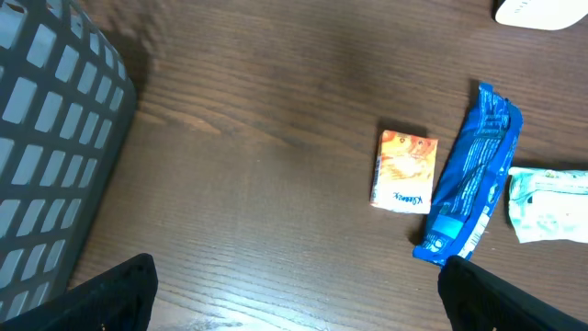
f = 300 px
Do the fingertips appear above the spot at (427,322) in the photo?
Yes.
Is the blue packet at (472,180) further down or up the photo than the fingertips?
Up.
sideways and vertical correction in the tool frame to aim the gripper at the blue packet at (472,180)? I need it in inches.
6.7 right, then 2.6 down
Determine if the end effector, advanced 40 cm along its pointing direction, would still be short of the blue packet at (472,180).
No.
